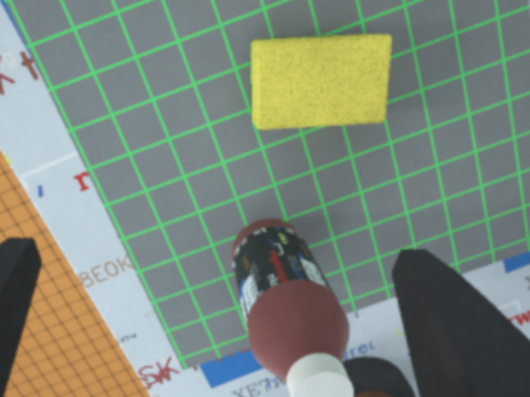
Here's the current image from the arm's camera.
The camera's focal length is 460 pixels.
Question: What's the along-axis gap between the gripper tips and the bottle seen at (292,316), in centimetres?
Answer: About 5.1 centimetres, forward only.

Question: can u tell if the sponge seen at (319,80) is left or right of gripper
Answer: Right, as far as I can tell.

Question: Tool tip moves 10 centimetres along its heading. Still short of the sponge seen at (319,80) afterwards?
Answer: yes

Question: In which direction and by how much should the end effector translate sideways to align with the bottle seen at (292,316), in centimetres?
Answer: About 4.1 centimetres to the right, I think.

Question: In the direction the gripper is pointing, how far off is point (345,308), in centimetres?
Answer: 13.3 centimetres in the pointing direction.

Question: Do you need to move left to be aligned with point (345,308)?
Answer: no

